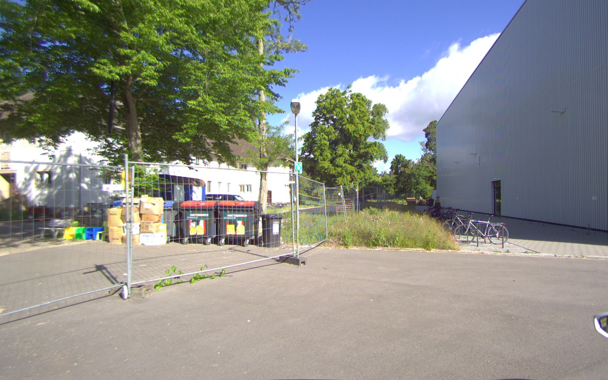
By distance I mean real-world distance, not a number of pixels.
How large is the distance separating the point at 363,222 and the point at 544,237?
676 centimetres

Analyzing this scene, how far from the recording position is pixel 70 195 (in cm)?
2376

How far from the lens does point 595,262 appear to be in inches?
288

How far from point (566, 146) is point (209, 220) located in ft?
59.5

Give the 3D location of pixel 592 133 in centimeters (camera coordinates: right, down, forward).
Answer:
(1311, -259, 1426)

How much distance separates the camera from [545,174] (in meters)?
18.4

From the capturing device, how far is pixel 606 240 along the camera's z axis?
10688 mm

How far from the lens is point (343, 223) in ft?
40.6

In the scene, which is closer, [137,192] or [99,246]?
[99,246]

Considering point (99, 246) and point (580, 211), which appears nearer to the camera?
point (99, 246)

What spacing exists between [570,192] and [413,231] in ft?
38.3

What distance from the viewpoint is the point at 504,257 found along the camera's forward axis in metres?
7.88

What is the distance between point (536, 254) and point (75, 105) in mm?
16474

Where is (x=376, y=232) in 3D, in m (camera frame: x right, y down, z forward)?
(2.29, 1.27, 10.25)

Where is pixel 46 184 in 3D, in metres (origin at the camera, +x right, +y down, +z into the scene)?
(-20.07, -0.61, 24.08)

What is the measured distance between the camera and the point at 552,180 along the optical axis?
58.0 ft

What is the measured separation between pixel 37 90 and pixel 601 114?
2200cm

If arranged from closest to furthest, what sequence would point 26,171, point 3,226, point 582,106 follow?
1. point 582,106
2. point 3,226
3. point 26,171

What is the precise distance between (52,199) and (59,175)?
6.30ft

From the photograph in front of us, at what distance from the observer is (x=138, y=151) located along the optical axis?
478 inches

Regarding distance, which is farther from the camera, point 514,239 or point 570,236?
point 570,236

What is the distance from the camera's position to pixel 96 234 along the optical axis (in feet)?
38.7

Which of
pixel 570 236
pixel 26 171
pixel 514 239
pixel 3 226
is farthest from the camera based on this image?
pixel 26 171
